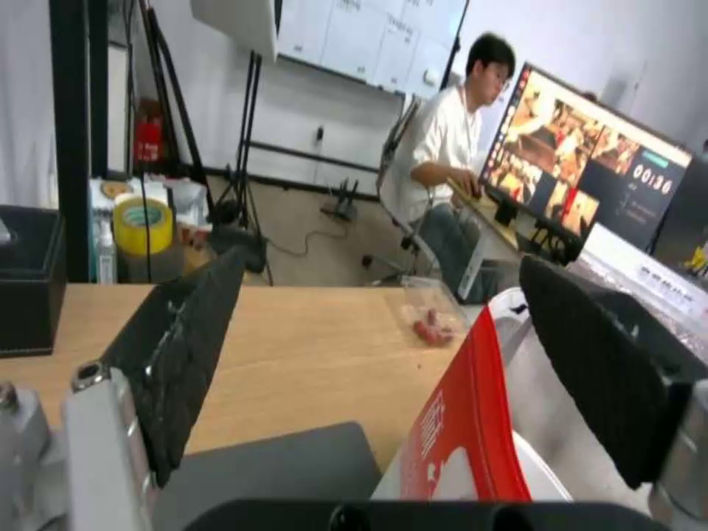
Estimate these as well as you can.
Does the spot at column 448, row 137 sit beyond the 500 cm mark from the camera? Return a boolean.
False

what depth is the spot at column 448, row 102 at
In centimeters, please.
Around 203.4 cm

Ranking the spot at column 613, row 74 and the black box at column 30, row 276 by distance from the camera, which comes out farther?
The spot at column 613, row 74

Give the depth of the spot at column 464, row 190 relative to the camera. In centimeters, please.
Around 174.7 cm

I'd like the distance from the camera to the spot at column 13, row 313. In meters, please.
Around 0.413 m

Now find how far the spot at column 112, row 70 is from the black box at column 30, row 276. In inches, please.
Around 49.2 in

